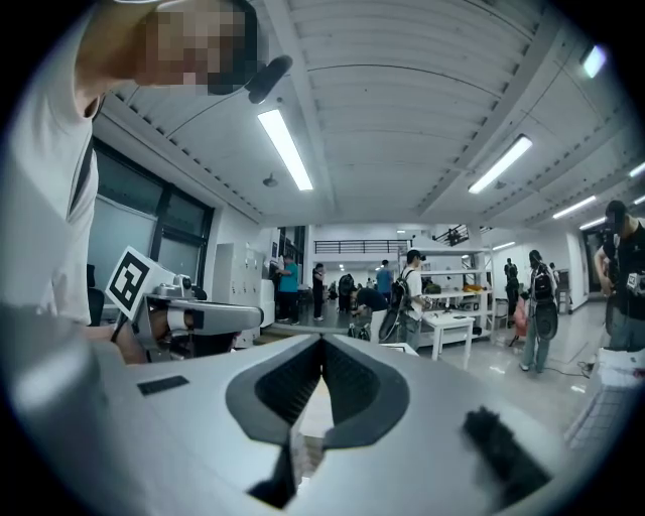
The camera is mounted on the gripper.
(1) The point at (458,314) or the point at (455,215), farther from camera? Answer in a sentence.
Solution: Looking at the point at (458,314) and the point at (455,215), the one further back is the point at (455,215).
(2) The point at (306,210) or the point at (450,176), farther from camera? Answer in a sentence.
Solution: Looking at the point at (306,210) and the point at (450,176), the one further back is the point at (306,210).
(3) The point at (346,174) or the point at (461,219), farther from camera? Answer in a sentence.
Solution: Looking at the point at (346,174) and the point at (461,219), the one further back is the point at (461,219).
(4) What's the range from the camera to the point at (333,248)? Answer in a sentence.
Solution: The point at (333,248) has a depth from the camera of 4.56 m.
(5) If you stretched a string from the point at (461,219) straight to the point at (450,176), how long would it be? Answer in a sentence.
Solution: The real-world distance between the point at (461,219) and the point at (450,176) is approximately 1.79 m.
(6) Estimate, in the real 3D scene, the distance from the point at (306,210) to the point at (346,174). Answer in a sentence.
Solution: The point at (306,210) and the point at (346,174) are 1.44 m apart.
